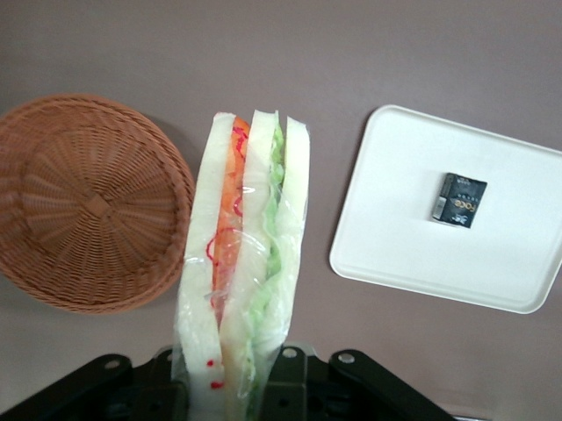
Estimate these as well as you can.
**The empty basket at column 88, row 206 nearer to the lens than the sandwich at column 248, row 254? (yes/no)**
no

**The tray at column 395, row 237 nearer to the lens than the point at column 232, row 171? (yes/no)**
no

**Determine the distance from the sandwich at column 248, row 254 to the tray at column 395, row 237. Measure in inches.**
roughly 18 inches

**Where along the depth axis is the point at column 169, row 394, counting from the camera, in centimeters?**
roughly 9 centimeters

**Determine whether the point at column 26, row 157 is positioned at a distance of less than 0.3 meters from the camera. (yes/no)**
no

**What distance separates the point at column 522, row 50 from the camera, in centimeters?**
roughly 48 centimeters

